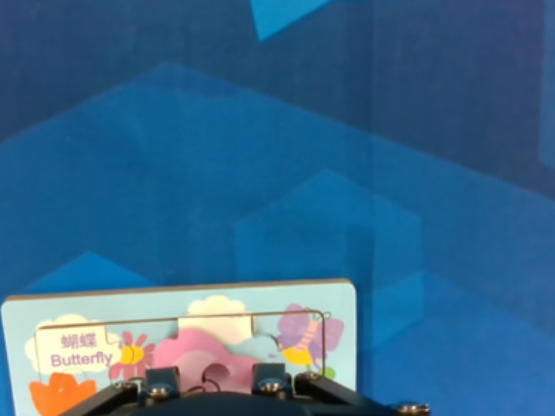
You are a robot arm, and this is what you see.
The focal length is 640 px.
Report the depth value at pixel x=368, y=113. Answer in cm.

25.8

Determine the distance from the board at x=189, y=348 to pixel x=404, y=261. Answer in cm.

9.9

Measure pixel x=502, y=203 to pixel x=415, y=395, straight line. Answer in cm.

9.4

